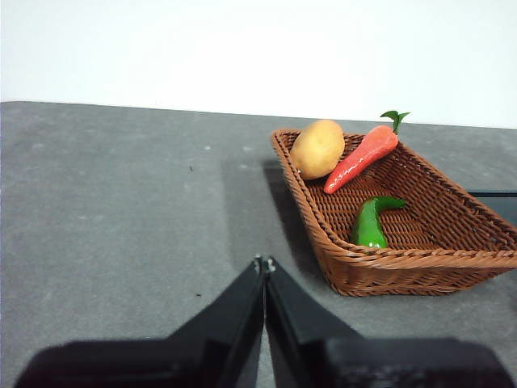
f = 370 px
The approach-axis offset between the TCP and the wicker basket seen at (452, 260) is 13.6 cm.
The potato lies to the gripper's right.
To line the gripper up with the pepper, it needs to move 10.4 cm right.
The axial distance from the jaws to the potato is 33.0 cm.
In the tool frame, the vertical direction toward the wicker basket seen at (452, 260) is down.
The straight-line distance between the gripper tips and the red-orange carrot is 38.5 cm.
